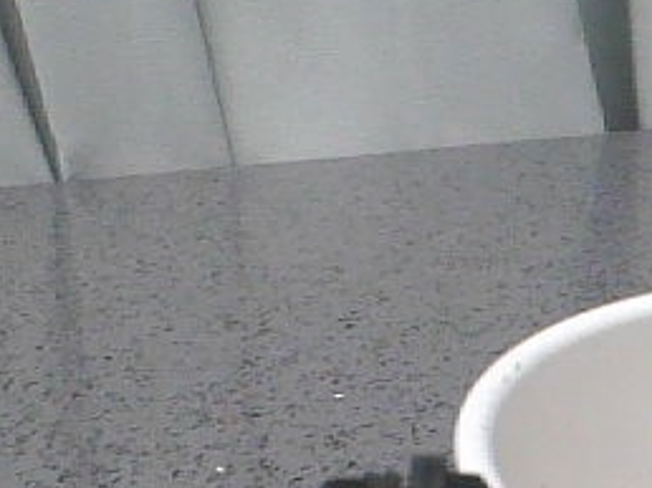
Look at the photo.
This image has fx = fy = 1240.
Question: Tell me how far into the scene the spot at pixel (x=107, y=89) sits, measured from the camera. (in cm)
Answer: Around 61.3 centimetres.

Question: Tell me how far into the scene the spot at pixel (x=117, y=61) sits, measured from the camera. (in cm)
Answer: Around 60.8 centimetres.

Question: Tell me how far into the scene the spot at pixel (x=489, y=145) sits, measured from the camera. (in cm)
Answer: Around 61.3 centimetres.

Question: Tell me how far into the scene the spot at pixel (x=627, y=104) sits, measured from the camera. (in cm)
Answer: Around 62.0 centimetres.

